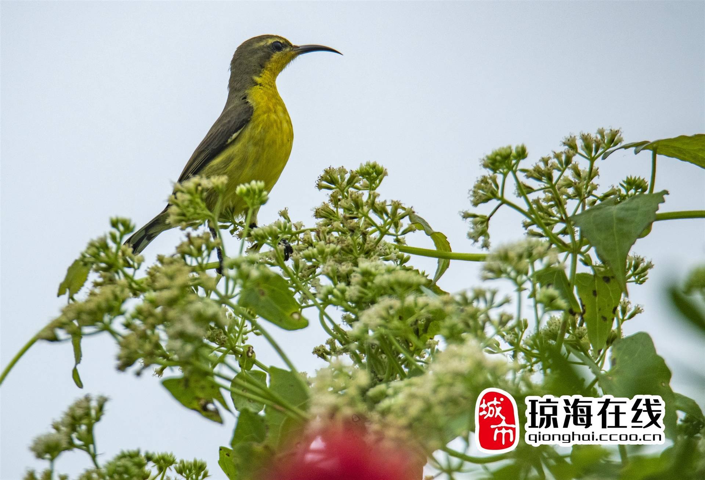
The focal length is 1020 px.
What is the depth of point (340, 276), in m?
0.18
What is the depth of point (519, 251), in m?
0.17
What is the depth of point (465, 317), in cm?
16.4
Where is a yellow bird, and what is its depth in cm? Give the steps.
Location: (243, 128)
Edges: (137, 253), (292, 46)
Size in pixels = √((292 − 137)² + (253 − 46)²) = 259 px
True size ≈ 8.8 cm
Depth = focal length × true size ÷ size in pixels = 1020 × 8.8 ÷ 259 = 34.7 cm
